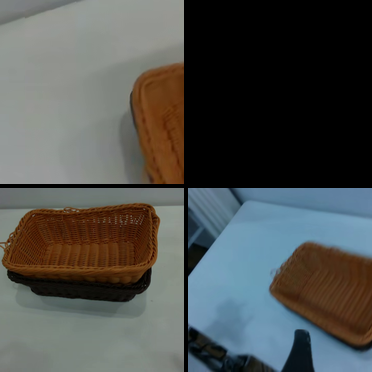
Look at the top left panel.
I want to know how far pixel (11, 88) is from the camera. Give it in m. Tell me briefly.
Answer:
The camera sees pixel (11, 88) at a depth of 0.758 m.
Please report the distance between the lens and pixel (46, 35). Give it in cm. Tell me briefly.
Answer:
Pixel (46, 35) appears at a camera distance of 79.9 cm.
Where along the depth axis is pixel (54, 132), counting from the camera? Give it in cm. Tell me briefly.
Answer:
The z-distance from the camera to pixel (54, 132) is 72.4 cm.
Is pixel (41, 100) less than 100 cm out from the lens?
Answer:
yes
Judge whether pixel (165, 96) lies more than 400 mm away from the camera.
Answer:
yes
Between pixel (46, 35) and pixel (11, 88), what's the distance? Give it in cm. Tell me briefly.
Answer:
The Euclidean distance from pixel (46, 35) to pixel (11, 88) measures 10.6 cm.
